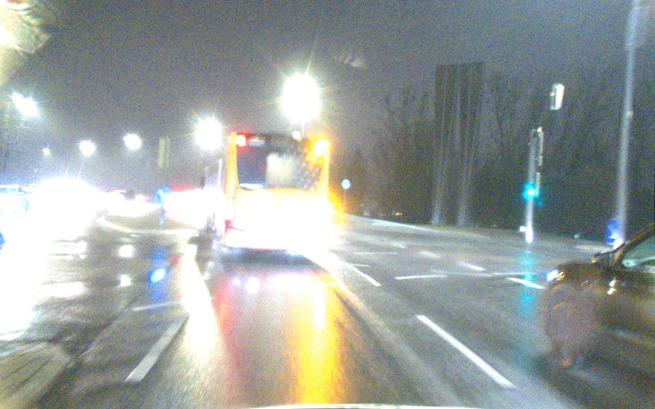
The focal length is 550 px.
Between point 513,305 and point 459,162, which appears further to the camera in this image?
point 459,162

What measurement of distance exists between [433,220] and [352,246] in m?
24.8

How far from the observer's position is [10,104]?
124 ft

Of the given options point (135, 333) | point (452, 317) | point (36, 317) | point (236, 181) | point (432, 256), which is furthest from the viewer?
point (432, 256)

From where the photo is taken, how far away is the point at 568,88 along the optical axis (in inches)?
836

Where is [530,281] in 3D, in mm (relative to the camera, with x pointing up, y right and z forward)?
(-1604, 4146, 11567)

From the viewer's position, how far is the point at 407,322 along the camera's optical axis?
721 cm

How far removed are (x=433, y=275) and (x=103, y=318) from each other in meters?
7.43

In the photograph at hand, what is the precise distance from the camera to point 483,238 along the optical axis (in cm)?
2755

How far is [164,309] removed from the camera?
7529 millimetres

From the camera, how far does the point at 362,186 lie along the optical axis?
137 ft

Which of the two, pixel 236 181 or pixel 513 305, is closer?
pixel 513 305

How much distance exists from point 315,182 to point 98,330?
7318mm

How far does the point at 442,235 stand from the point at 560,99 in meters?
9.28

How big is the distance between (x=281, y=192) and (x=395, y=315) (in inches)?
229

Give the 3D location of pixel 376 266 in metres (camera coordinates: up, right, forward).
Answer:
(-1.57, 1.09, 13.84)

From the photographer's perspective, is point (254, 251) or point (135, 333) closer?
point (135, 333)

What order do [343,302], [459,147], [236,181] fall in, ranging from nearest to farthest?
[343,302]
[236,181]
[459,147]

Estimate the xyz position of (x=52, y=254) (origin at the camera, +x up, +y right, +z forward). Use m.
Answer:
(-1.19, -6.59, 12.92)

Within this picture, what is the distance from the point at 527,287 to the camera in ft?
34.7

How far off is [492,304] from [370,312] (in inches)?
83.7

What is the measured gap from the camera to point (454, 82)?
42.7 meters

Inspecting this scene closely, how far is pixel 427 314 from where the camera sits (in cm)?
784
